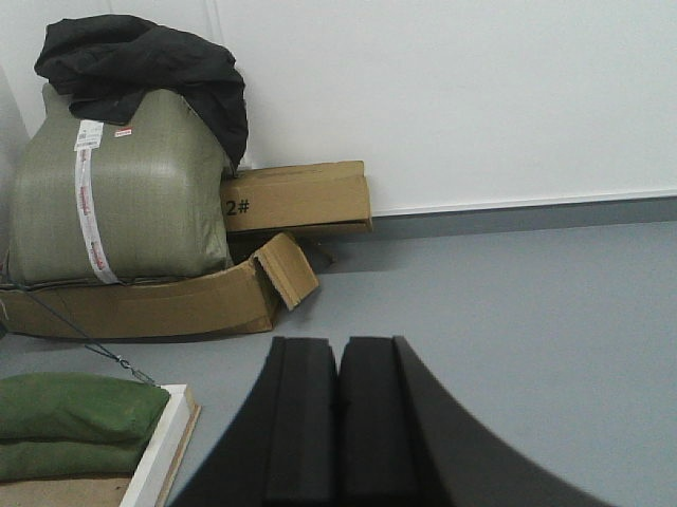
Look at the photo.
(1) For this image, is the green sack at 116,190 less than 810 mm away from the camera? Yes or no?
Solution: no
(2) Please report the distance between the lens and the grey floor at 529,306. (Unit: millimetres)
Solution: 1604 mm
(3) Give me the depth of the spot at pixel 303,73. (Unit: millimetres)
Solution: 1805 mm
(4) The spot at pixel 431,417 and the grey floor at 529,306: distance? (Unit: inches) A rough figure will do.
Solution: 64 in
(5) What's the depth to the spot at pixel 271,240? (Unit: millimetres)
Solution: 1762 mm
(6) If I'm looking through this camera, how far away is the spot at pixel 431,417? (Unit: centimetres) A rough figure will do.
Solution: 9 cm
